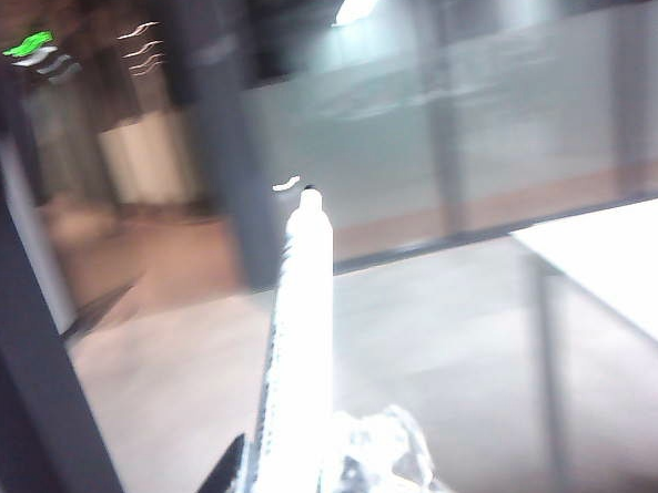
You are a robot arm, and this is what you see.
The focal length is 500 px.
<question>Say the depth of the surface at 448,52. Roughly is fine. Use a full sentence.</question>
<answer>The z-distance from the camera to the surface at 448,52 is 2.5 metres.</answer>
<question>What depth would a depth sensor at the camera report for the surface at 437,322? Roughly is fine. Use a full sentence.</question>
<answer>From the look of it, the surface at 437,322 is 2.2 metres from the camera.</answer>
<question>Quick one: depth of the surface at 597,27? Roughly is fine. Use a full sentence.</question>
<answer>The depth of the surface at 597,27 is 2.5 metres.</answer>
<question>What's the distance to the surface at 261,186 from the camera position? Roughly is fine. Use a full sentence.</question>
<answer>The surface at 261,186 has a depth from the camera of 2.7 metres.</answer>
